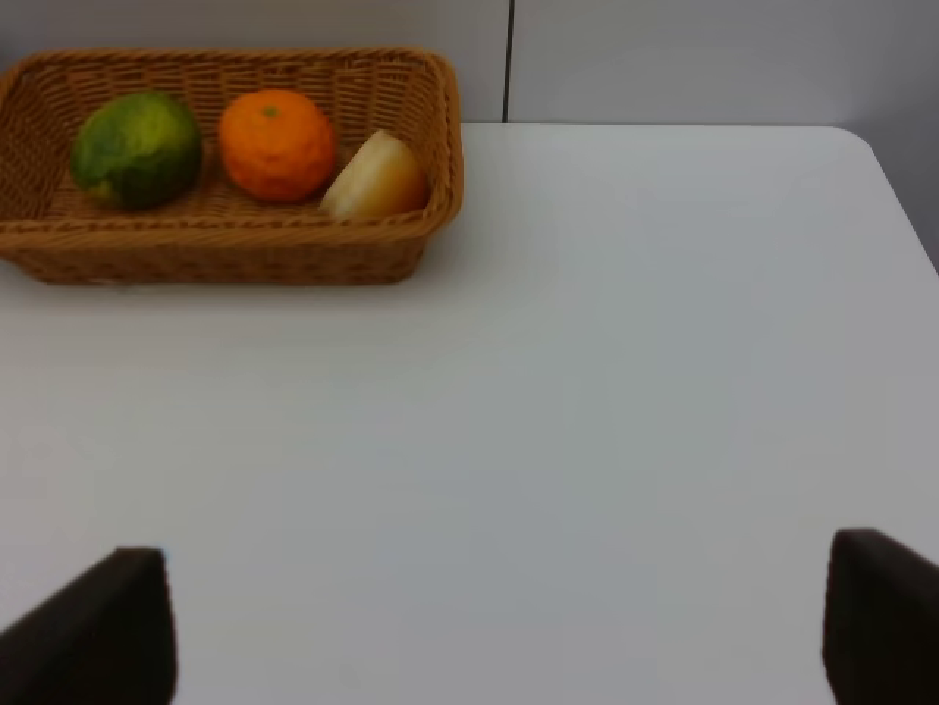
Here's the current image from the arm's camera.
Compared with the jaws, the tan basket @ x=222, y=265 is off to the left.
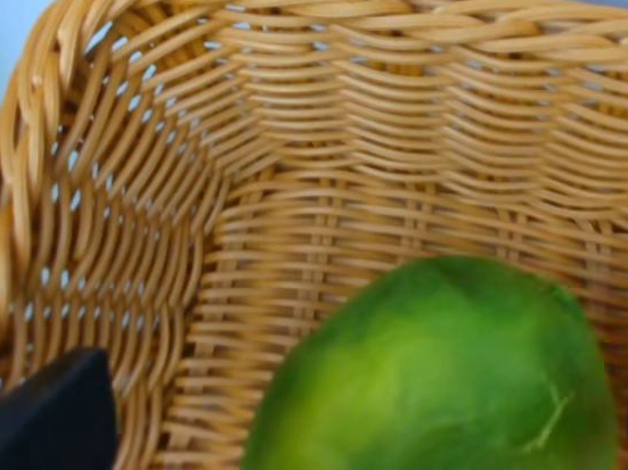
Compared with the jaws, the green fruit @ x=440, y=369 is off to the right.
